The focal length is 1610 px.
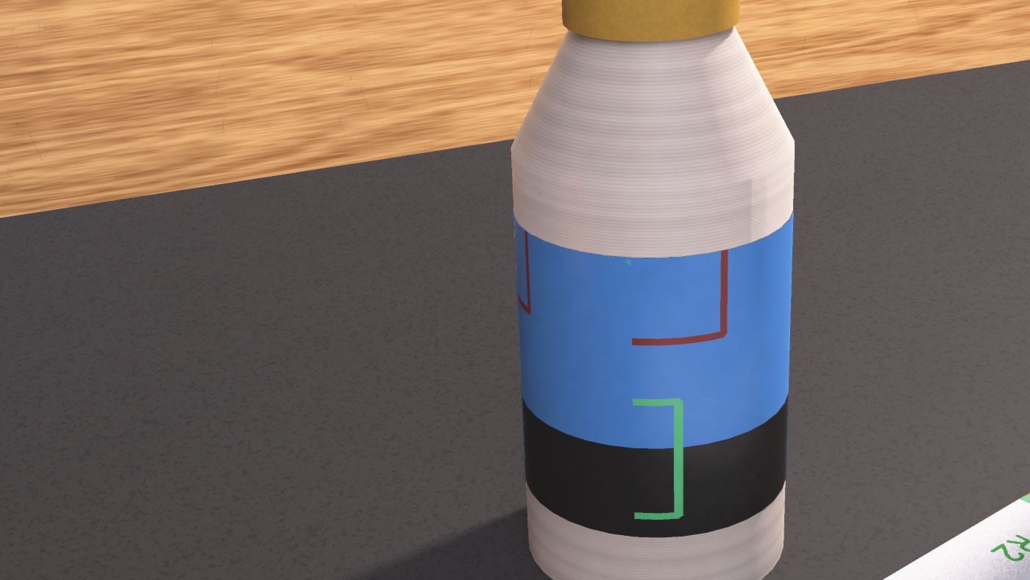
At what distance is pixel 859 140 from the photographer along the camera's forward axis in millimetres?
530

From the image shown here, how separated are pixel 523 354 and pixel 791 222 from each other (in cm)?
5.3

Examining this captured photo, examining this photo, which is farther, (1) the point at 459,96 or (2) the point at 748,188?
(1) the point at 459,96

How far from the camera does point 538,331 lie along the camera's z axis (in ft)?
0.927

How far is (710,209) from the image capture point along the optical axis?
10.33 inches

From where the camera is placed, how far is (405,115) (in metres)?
0.869

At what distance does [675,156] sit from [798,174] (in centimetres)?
25.0

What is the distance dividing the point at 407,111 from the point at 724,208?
0.617 meters

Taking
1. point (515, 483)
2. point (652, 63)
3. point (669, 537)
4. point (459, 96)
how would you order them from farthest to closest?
point (459, 96), point (515, 483), point (669, 537), point (652, 63)

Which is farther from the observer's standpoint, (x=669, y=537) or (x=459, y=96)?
(x=459, y=96)

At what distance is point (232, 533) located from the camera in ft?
1.054

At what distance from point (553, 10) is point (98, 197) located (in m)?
0.262

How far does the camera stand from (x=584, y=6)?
26.3cm

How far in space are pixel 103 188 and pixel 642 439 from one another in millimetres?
600

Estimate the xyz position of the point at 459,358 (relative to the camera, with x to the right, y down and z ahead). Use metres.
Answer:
(-0.013, 0.017, 0.391)

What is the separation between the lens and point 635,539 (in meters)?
0.286

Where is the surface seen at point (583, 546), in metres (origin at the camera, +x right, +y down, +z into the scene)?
(0.012, 0.046, 0.292)

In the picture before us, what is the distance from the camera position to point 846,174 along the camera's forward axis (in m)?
0.501

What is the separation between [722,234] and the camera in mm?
265

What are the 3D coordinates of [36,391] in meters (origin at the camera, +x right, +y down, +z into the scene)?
(-0.114, 0.024, 0.384)

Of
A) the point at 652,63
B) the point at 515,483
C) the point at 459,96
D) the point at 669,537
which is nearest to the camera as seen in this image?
the point at 652,63

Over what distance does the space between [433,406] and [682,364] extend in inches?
4.24

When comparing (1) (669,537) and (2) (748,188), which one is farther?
(1) (669,537)
